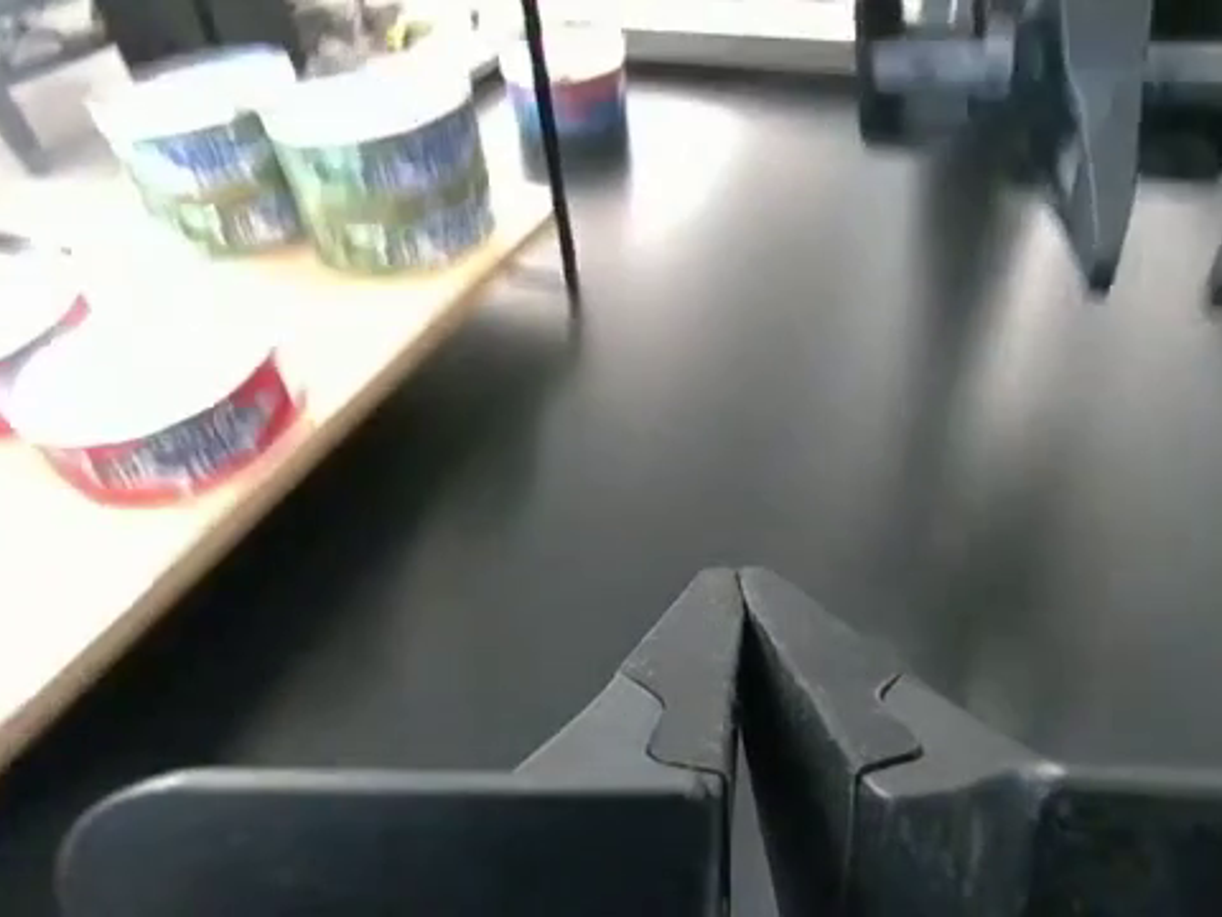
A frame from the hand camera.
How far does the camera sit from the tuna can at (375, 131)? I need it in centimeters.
31.8 cm
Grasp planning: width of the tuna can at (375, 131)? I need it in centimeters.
7.7 cm
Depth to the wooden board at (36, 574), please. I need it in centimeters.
24.9 cm
